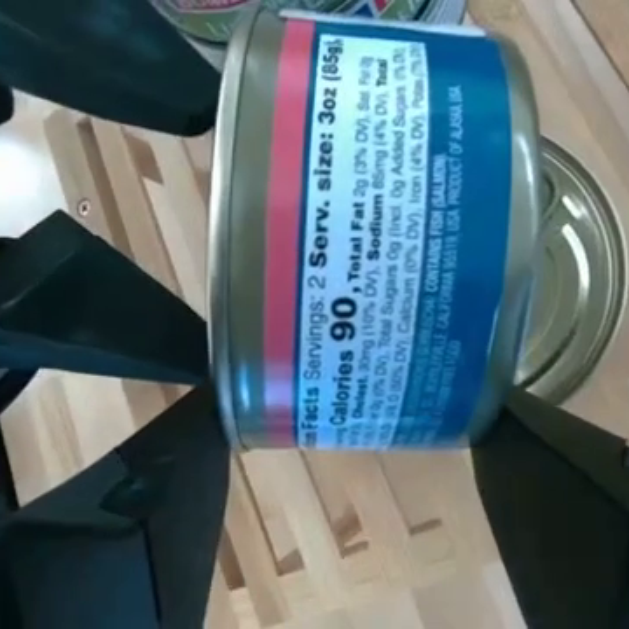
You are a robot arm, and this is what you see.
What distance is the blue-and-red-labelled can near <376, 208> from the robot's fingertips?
46mm
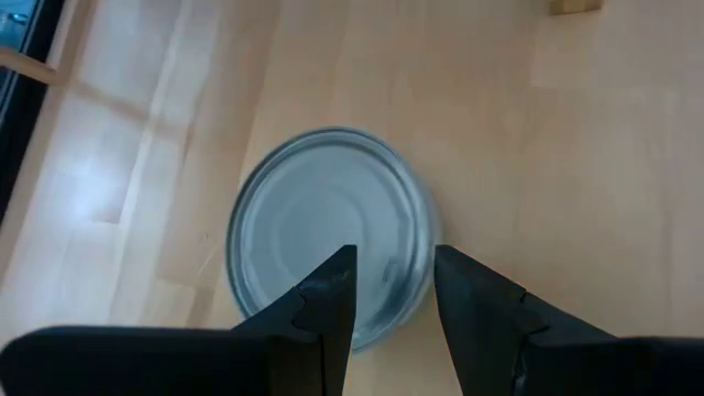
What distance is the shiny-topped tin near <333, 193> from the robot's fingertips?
33mm
